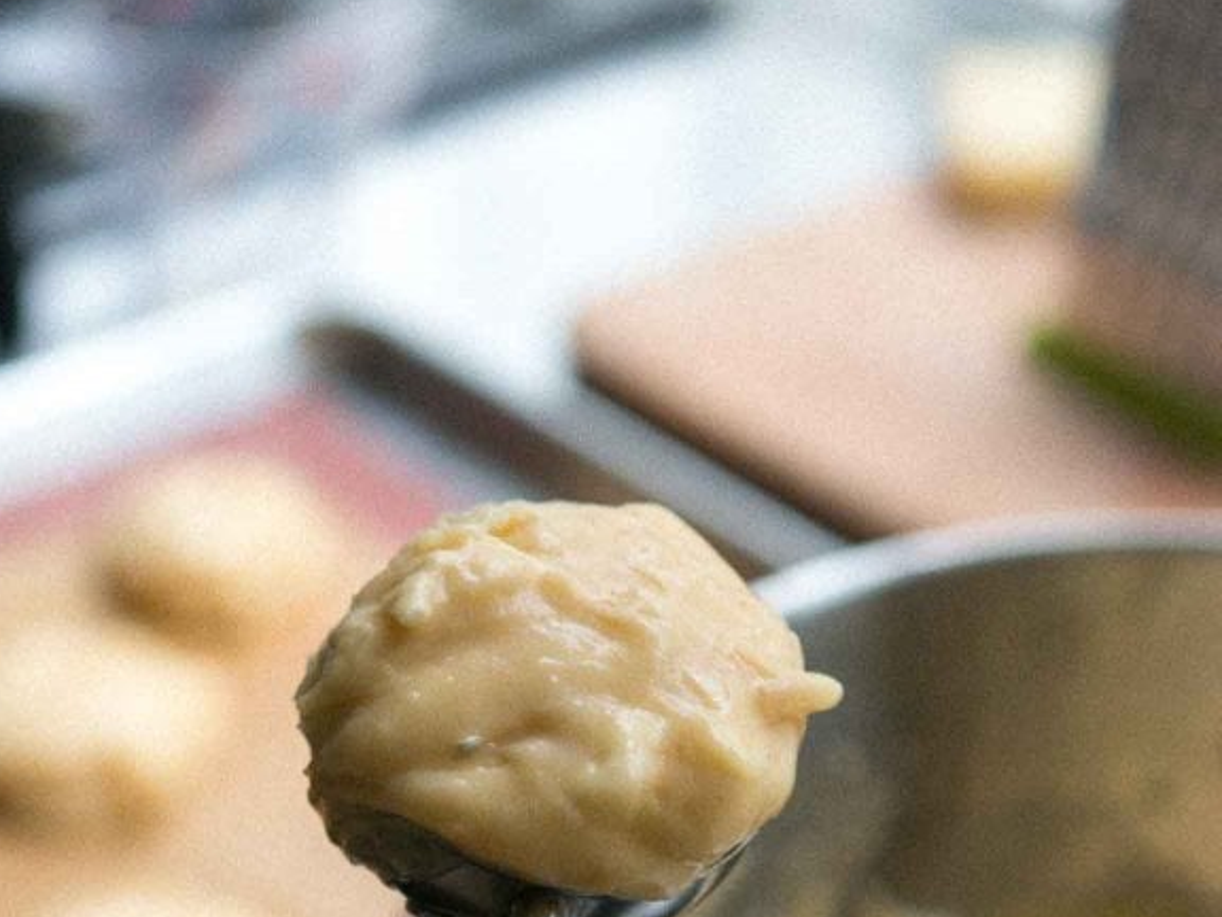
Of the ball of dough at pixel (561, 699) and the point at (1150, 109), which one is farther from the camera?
the point at (1150, 109)

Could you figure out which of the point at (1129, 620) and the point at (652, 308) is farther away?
the point at (652, 308)

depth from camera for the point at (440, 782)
39.2 cm

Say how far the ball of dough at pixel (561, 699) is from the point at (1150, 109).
47.0 cm

